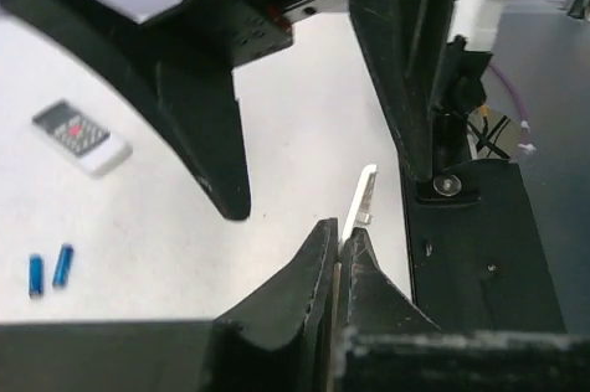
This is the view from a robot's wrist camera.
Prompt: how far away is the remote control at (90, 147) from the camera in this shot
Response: It's about 55.7cm away.

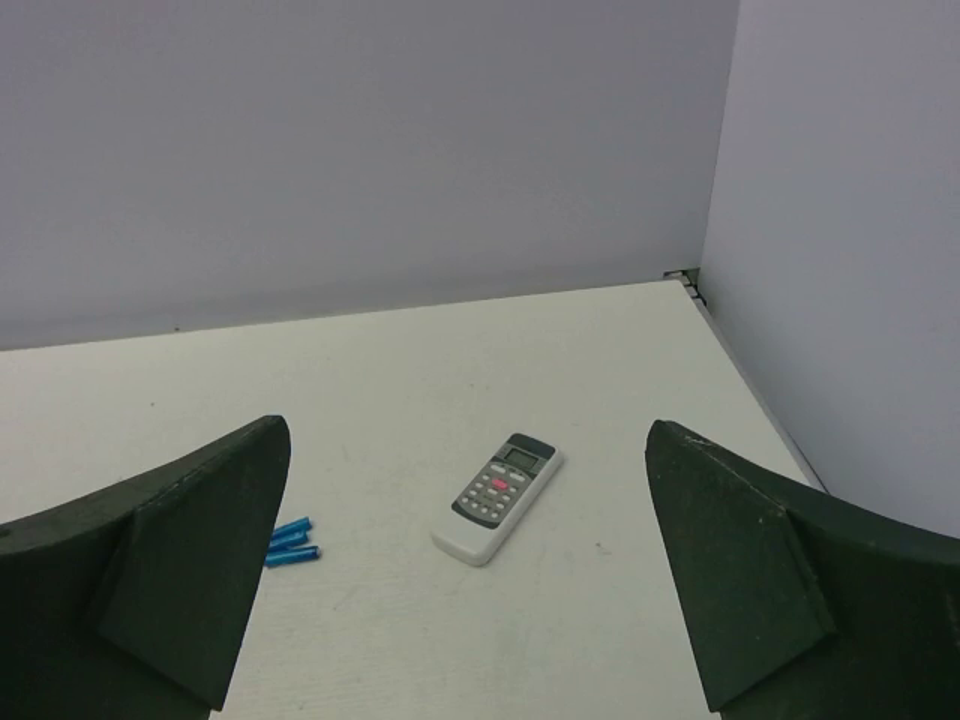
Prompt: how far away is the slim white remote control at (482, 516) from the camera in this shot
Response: It's about 47.0cm away.

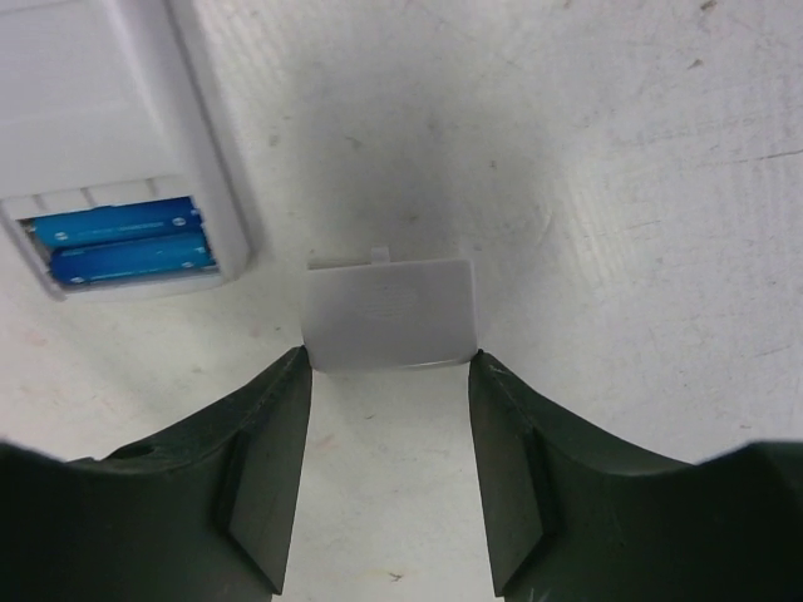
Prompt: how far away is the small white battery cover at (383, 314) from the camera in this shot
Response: It's about 14.0cm away.

